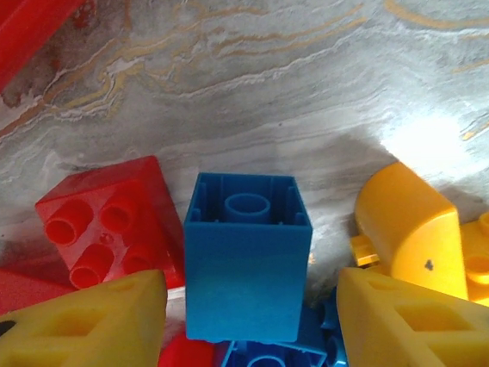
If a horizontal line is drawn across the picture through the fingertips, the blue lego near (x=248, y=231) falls above it.
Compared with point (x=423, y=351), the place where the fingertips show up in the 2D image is higher.
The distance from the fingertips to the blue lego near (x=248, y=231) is 2 cm.
